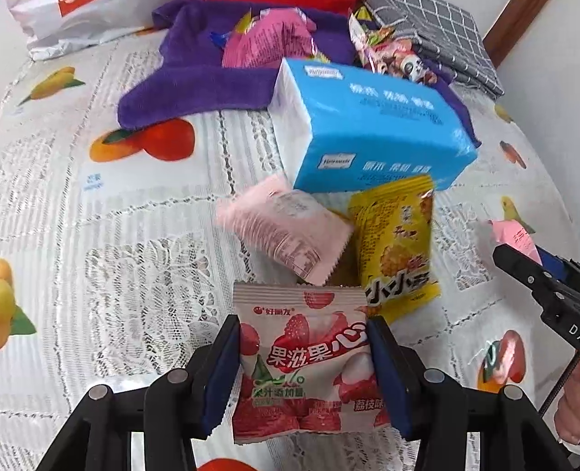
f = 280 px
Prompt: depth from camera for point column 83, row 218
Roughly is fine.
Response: around 15 centimetres

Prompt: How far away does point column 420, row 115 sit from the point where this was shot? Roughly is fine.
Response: around 18 centimetres

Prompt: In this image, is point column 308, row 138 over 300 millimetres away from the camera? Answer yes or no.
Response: no

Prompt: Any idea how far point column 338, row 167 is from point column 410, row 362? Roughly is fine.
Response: around 13 centimetres

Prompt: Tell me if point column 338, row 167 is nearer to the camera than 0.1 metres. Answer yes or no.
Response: no

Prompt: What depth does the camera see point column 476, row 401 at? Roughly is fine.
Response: around 6 centimetres

